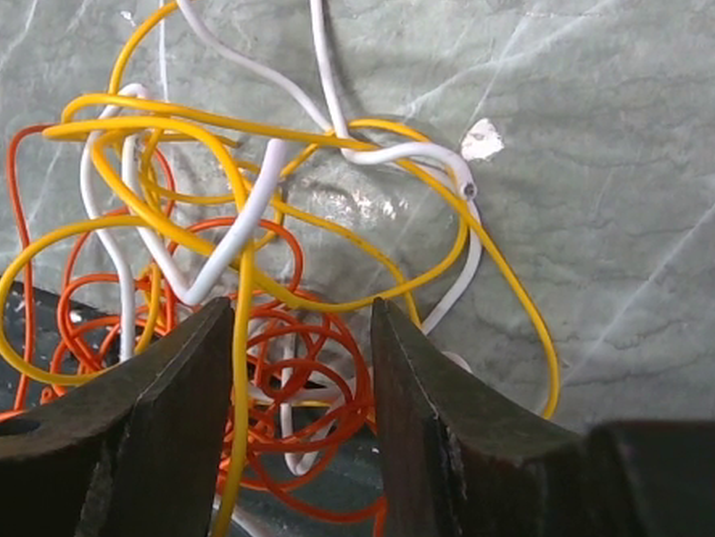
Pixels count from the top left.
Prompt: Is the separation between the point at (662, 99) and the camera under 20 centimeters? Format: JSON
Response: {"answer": true}

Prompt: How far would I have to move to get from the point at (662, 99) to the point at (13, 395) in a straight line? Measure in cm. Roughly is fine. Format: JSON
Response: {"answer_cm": 22}

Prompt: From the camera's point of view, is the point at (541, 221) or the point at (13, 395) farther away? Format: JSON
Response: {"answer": "point at (13, 395)"}

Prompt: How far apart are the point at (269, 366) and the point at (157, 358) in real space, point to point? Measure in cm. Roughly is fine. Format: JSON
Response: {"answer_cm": 7}

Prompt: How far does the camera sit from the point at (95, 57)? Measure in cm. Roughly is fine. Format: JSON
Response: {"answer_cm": 18}

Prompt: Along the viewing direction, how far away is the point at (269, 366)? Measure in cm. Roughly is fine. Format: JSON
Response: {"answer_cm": 17}

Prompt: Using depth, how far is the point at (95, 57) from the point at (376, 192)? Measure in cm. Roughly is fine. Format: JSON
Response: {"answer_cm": 9}

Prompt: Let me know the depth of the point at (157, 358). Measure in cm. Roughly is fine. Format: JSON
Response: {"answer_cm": 10}

